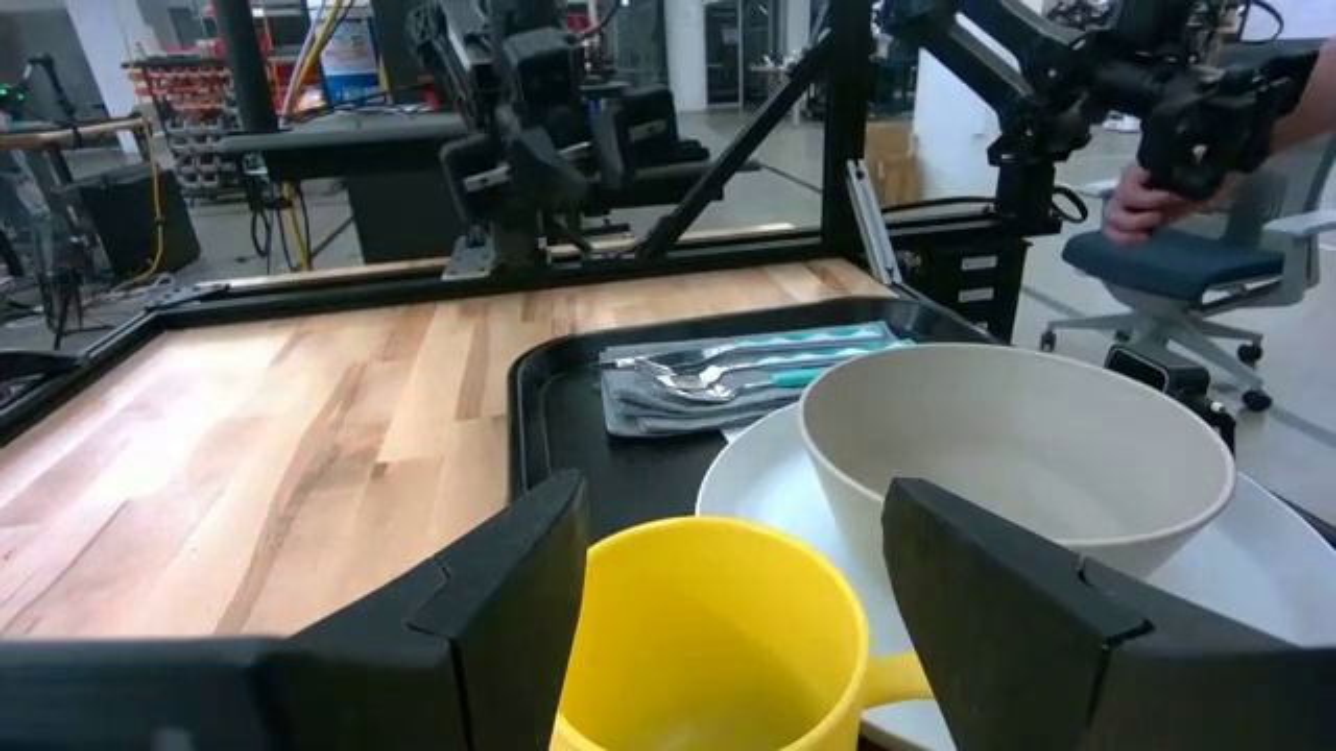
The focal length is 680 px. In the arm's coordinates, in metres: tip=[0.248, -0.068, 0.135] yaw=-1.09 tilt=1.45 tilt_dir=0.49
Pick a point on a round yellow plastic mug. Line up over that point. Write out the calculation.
Round yellow plastic mug: at (721, 628)
Spot straight below the gripper: below the picture
Gap right in the picture ≈ 0.000 m
Gap up in the picture ≈ 0.085 m
Picture right, in the arm's axes = (cos(yaw), sin(yaw)) = (cos(-1.09), sin(-1.09)) = (0.462, -0.887)
Picture up, in the arm's axes = (-sin(yaw), cos(yaw)) = (0.887, 0.462)
Move = gap right × picture right + gap up × picture up = 0.000 × (0.462, -0.887) + 0.085 × (0.887, 0.462) = (0.075, 0.039) m
Target = tip + move = (0.248, -0.068) + (0.075, 0.039) = (0.323, -0.029) m
Distance to move = √(0.075² + 0.039²) = 0.085 m
Already lined up (within 0.02 m)? 0.085 ≥ 0.02, so no
